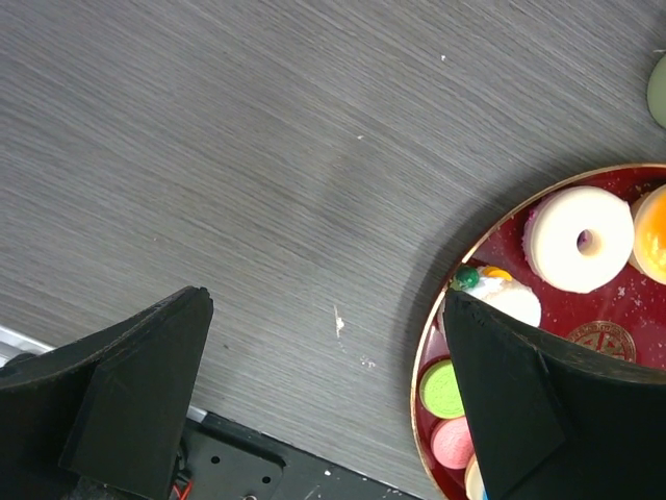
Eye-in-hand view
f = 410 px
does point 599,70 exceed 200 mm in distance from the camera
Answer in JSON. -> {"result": true}
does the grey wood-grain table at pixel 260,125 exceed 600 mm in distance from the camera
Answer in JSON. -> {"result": false}
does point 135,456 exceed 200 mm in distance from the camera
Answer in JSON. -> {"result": false}
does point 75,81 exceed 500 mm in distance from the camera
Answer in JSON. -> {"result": false}
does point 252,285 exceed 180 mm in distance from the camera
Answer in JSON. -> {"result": true}
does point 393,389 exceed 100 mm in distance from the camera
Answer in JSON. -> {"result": true}
